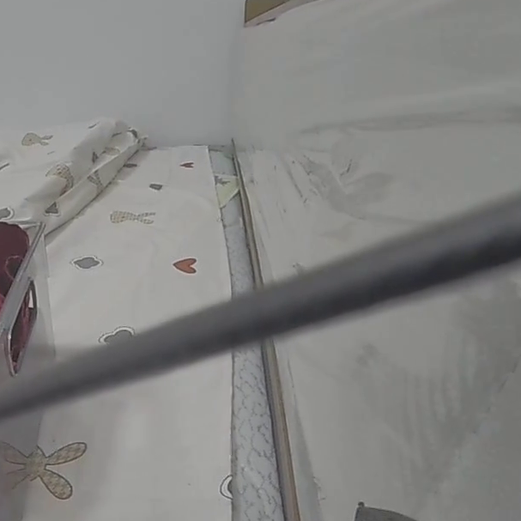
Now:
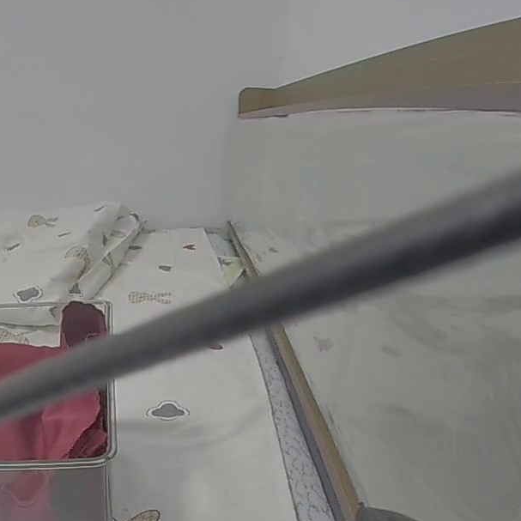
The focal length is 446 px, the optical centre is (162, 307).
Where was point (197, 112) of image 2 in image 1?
[200, 21]
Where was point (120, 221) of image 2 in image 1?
[115, 138]
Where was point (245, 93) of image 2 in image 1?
[252, 1]
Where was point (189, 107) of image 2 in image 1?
[191, 16]
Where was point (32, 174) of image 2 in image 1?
[27, 91]
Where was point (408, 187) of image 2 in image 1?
[355, 81]
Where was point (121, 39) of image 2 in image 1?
out of view
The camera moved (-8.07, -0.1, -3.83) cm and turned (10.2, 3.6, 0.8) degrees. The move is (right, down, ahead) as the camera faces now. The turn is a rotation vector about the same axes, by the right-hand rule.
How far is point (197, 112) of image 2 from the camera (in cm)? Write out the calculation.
In image 1: (200, 21)
Lens distortion: too large to triangulate
Depth by eye ≈ 122.0 cm
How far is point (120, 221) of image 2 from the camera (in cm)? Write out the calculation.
In image 1: (115, 138)
Lens distortion: too large to triangulate
Depth by eye ≈ 117.0 cm
